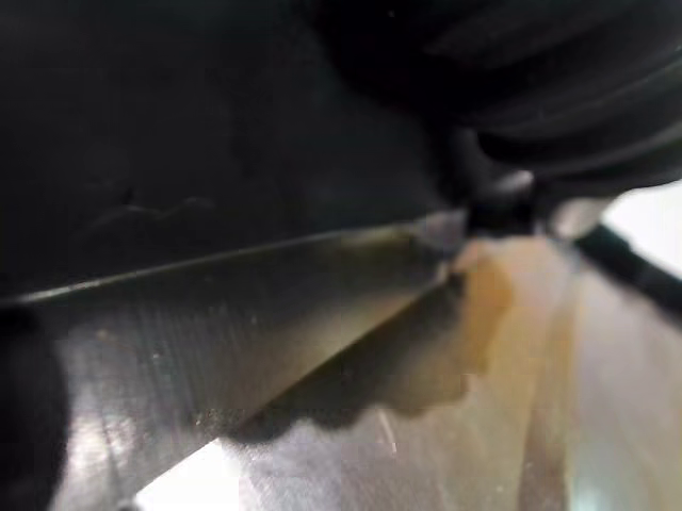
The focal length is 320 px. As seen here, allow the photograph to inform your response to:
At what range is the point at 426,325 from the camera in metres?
0.08

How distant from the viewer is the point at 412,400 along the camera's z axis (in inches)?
2.91

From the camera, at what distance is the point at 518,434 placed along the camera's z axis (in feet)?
0.29

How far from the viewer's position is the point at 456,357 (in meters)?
0.09

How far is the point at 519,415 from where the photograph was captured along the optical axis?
0.09 m

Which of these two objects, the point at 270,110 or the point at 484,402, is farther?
the point at 484,402

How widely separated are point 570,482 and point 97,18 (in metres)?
0.14

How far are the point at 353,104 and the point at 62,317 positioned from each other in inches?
2.30

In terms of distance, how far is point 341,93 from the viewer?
0.06 metres

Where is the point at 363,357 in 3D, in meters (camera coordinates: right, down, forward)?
(0.003, 0.020, 0.070)

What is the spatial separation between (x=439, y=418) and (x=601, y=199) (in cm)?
5.9

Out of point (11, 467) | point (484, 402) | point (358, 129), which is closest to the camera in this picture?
point (11, 467)

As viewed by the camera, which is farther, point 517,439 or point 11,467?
point 517,439

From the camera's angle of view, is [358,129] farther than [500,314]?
No

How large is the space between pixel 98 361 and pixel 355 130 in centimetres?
5.8

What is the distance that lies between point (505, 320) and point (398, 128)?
0.228 ft

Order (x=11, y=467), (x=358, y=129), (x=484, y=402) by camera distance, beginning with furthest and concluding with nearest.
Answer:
(x=484, y=402) > (x=358, y=129) > (x=11, y=467)

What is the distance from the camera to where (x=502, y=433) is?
0.09m

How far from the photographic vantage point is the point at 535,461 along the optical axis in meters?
0.09

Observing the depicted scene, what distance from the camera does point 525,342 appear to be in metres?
0.10

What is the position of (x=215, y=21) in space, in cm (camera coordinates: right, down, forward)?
(-2.0, -3.6, 4.8)

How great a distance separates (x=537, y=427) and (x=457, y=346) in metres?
0.03

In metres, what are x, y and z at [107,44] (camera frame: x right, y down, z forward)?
(-0.032, -0.029, 0.042)
